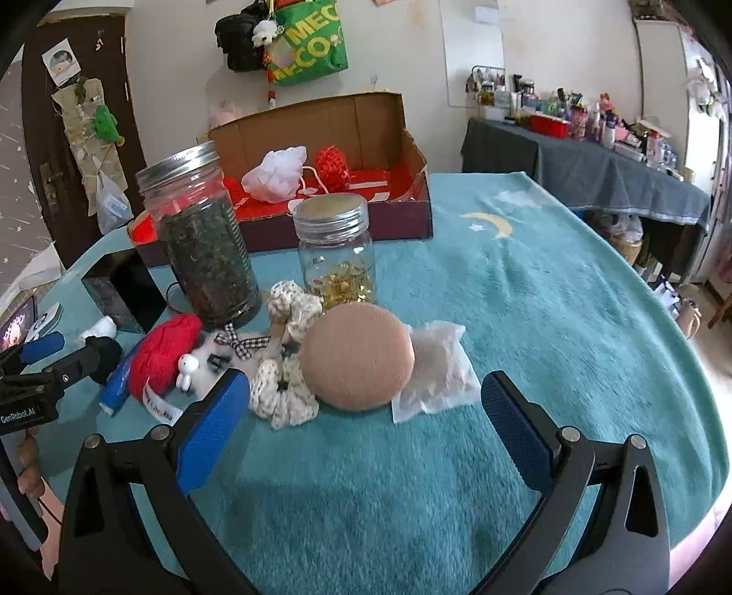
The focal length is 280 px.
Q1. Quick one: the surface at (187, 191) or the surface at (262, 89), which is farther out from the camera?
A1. The surface at (262, 89).

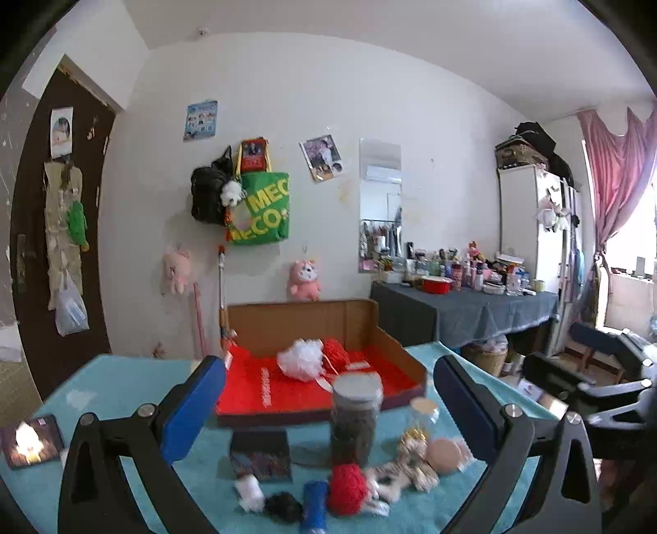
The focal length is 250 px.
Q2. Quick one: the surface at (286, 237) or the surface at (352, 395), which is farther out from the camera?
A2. The surface at (286, 237).

